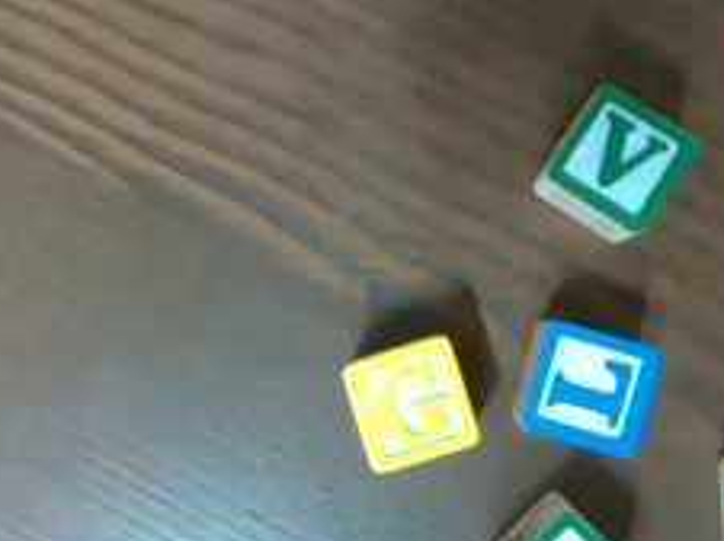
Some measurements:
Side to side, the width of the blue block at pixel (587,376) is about 0.03 meters.
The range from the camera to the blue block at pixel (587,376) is 0.27 meters.
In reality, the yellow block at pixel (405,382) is 0.03 meters wide.
